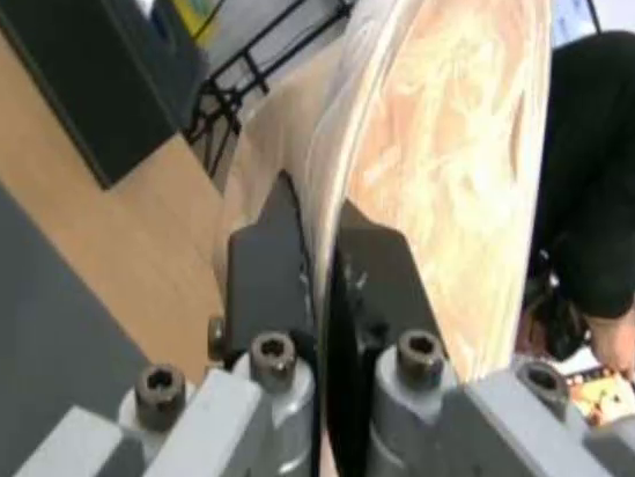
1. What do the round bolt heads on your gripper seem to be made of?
Dark metal
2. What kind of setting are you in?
It looks like a cluttered indoor space with a tan, wood-colored surface and a person nearby.
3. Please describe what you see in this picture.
Your black gripper jaws are closed on the edge of a shiny, tan, curved object with wood-like streaks, with a tan surface, a black wire rack and a person in dark clothing in the background.
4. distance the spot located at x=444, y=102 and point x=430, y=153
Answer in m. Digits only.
0.014
